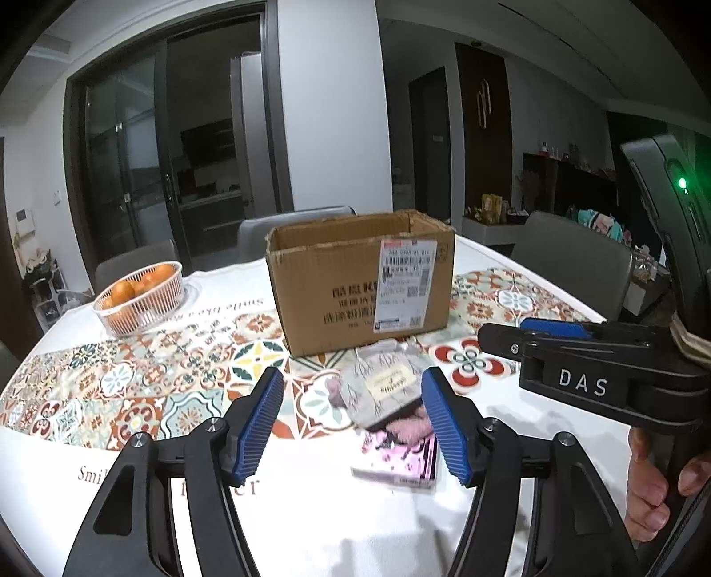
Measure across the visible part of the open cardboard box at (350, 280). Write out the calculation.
Physical size ≈ 23.4 cm
Edge pixels: (273, 296), (454, 260)
Size in the image = √((454 - 273)² + (296 - 260)²) = 185 px
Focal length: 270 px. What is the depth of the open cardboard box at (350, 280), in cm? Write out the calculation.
Depth = focal length · physical size / size in the image = 270 · 23.4 / 185 = 34.2 cm
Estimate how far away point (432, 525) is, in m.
0.162
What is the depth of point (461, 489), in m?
0.188
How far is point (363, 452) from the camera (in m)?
0.210
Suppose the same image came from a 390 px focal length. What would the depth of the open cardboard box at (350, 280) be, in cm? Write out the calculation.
Depth = focal length · physical size / size in the image = 390 · 23.4 / 185 = 49.3 cm
